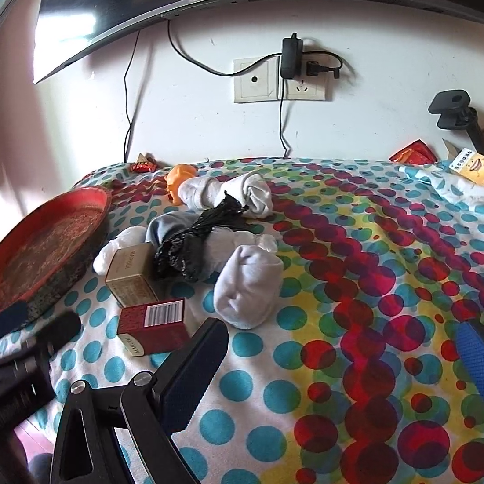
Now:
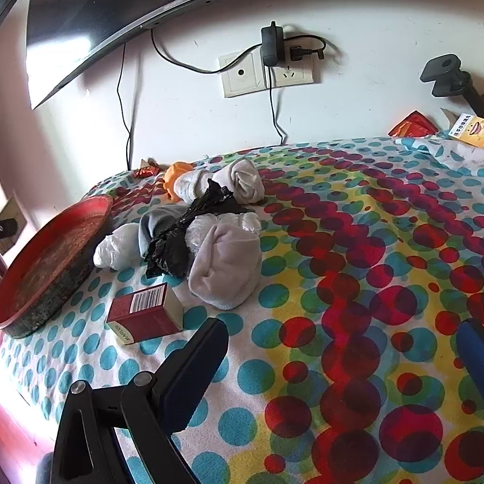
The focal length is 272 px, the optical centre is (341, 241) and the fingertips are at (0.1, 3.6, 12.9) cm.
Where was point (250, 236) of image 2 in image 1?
[275, 260]
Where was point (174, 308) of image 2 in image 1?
[190, 323]
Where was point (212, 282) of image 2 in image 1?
[240, 305]
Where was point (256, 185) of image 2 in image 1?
[267, 201]
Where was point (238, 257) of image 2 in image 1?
[265, 281]
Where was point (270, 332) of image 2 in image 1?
[292, 353]
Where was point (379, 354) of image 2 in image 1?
[394, 376]
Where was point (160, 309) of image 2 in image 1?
[179, 325]
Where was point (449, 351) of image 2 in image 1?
[452, 375]
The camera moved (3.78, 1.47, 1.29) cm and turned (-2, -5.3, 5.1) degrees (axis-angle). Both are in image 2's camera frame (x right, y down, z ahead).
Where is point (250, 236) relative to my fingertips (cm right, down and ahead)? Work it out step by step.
Same point in image 1: (275, 260)
Lens distortion: small
With the camera's turn undone = (275, 260) rotated by (2, 5.3, -5.1) degrees = (303, 255)
Parallax in x = 303 - 250 = 53 px
Pixels from centre = 303 - 341 = -38 px
Depth = (focal length × move right - pixels from centre × move ahead) / parallax = (272 × 3.78 - (-38) × 1.29) / 53 = (1028.16 - (-49.02)) / 53 = 1077.18 / 53 = 20.3 cm
Right of the camera ≈ -7.2 cm
Down from the camera ≈ -0.4 cm
From the fingertips = (right, down, depth) - fingertips = (-7.2, -0.4, 20.3) - (0.1, 3.6, 12.9) = (-7.3, -4.0, 7.4) cm
Between the fingers? no
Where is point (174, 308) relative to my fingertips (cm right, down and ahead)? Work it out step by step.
Same point in image 1: (190, 323)
Lens distortion: too large to triangulate
Depth ≈ 17.8 cm
Right of the camera ≈ -13.0 cm
Down from the camera ≈ 5.2 cm
From the fingertips = (right, down, depth) - fingertips = (-13.0, 5.2, 17.8) - (0.1, 3.6, 12.9) = (-13.1, 1.6, 4.9) cm
Between the fingers? no
